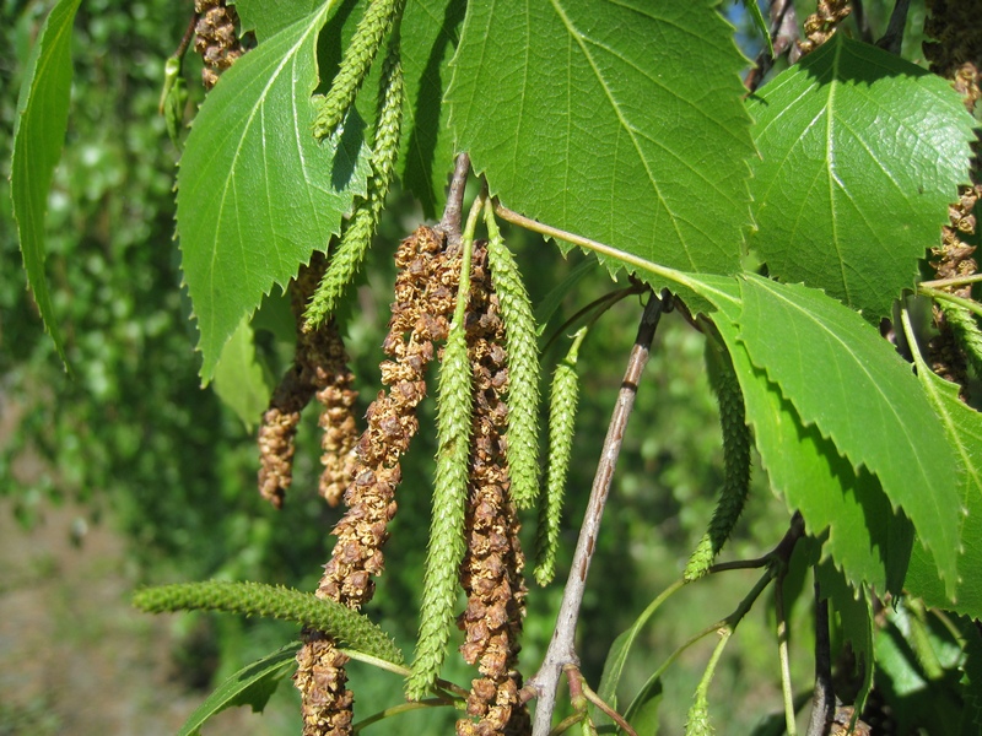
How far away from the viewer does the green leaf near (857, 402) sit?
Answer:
14.5cm
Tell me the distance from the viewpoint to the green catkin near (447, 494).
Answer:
14.7cm
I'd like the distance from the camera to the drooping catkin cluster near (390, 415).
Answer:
15.3cm
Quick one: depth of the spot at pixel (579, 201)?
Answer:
15.5cm
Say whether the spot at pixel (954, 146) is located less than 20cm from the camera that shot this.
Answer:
yes
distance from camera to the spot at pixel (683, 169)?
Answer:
15.1cm
